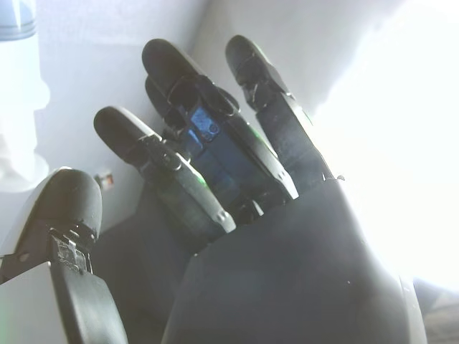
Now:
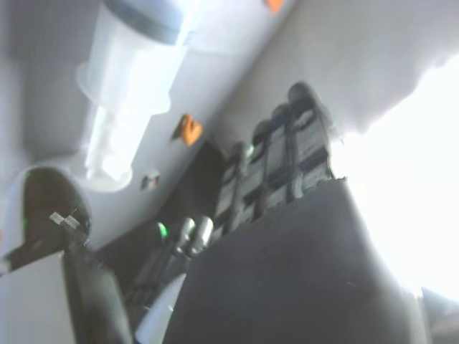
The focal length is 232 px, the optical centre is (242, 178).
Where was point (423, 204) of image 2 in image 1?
[388, 183]
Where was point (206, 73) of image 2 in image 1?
[123, 66]
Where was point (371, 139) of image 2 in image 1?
[321, 118]
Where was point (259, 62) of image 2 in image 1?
[196, 50]
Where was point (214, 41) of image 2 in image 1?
[116, 31]
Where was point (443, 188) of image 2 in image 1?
[406, 163]
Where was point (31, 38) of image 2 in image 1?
out of view
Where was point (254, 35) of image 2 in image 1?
[171, 22]
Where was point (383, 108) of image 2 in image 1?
[326, 84]
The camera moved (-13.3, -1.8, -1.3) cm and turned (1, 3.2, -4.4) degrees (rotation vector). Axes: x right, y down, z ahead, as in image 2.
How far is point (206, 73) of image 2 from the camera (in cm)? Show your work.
Match in image 1: (123, 66)
Lens distortion: small
Corrected for the turn = (123, 66) rotated by (-1, -3.2, 4.4) degrees = (116, 58)
Disparity in x = 116 - 206 = -90 px
Pixels from centre = 116 - 242 = -126 px
Depth = (focal length · move right - pixels from centre · move ahead) / disparity = (232 · (-13.3) - (-126) · (-1.3)) / (-90) = (-3085.6 - 163.8) / (-90) = -3249.4 / (-90) = 36.1 cm
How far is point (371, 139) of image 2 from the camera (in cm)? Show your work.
Match in image 1: (321, 118)
Lens distortion: small
Corrected for the turn = (321, 118) rotated by (-1, -3.2, 4.4) degrees = (311, 129)
Disparity in x = 311 - 371 = -60 px
Pixels from centre = 311 - 242 = 69 px
Depth = (focal length · move right - pixels from centre · move ahead) / disparity = (232 · (-13.3) - 69 · (-1.3)) / (-60) = (-3085.6 - (-89.7)) / (-60) = -2995.9 / (-60) = 49.9 cm
